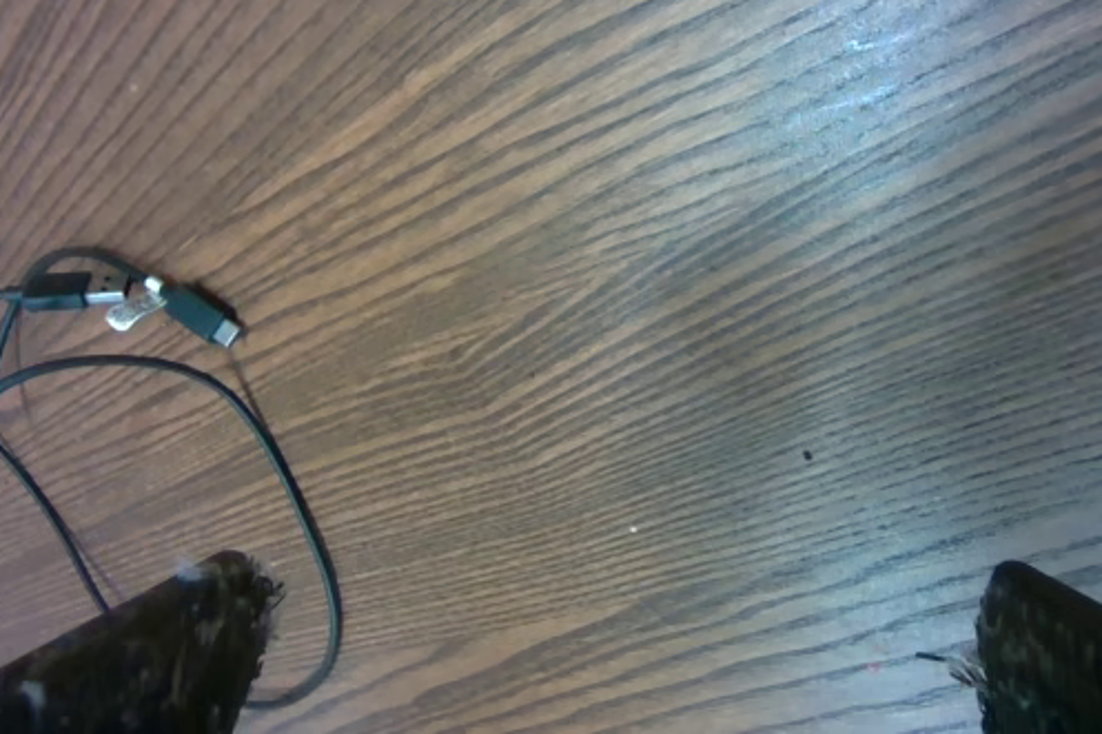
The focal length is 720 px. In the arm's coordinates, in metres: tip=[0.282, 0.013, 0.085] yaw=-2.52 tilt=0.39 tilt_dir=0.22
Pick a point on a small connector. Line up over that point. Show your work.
Small connector: at (194, 309)
Going straight down, the gripper lands at: (772, 372)
Offset right in the picture ≈ -0.200 m
Offset up in the picture ≈ -0.002 m
Picture right, in the arm's axes = (cos(yaw), sin(yaw)) = (cos(-2.52), sin(-2.52)) = (-0.813, -0.582)
Picture up, in the arm's axes = (-sin(yaw), cos(yaw)) = (0.582, -0.813)
Move = offset right × picture right + offset up × picture up = -0.200 × (-0.813, -0.582) + (-0.002) × (0.582, -0.813) = (0.161, 0.118) m
Goal = tip + move = (0.282, 0.013) + (0.161, 0.118) = (0.443, 0.131) m
Length of the move = √(0.161² + 0.118²) = 0.200 m
Lined up already (within 0.02 m)? 0.200 ≥ 0.02, so no
